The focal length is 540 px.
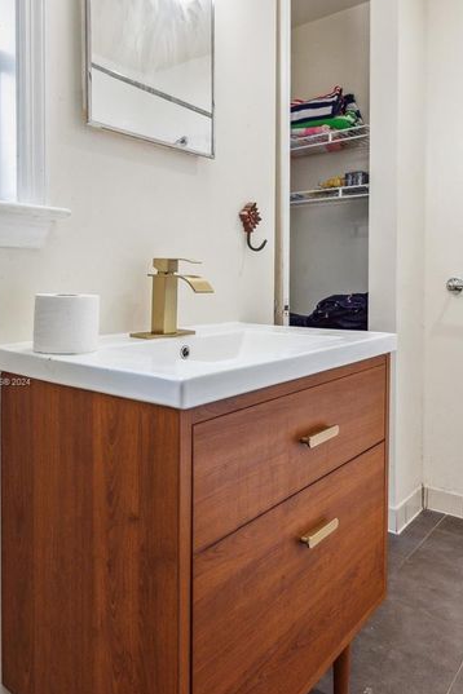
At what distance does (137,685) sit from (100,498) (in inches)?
10.2

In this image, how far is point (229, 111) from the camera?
1504mm

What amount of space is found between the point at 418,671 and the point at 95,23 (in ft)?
5.50

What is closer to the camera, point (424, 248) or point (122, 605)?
point (122, 605)

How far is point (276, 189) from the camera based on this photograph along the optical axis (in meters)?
1.75

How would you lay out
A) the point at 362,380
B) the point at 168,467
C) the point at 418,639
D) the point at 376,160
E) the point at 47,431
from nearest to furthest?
the point at 168,467 → the point at 47,431 → the point at 362,380 → the point at 418,639 → the point at 376,160

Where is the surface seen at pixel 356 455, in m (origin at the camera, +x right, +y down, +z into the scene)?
(0.25, 0.22, 1.08)

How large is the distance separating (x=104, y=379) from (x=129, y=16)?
856mm

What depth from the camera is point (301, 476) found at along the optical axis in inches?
35.3

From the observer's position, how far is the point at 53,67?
1.04 meters

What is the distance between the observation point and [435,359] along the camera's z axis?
7.68 feet

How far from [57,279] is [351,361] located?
59 centimetres

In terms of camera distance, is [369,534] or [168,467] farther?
[369,534]

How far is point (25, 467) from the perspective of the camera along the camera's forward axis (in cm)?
89

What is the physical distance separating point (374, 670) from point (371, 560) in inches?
17.1

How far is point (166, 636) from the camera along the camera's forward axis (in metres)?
0.67

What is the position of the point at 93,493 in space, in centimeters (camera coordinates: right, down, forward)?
(-20, 21, 76)

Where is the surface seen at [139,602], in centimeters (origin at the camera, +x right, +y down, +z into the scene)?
(-12, 35, 70)

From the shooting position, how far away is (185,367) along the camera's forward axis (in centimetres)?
75

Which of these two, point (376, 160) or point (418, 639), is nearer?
point (418, 639)

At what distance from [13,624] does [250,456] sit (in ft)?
1.86

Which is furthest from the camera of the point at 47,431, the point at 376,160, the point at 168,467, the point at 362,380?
the point at 376,160

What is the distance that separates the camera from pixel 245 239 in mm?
1570
